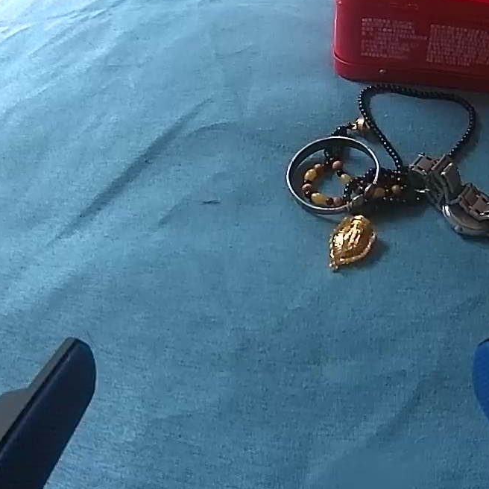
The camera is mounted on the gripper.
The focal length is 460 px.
The metal watch is the destination. Which way should the gold pendant be pushed: left or right?
=> Right.
Considering the gripper fingers open to 4.7 cm, is the gold pendant narrow enough to fit between them? (yes/no)
=> Yes.
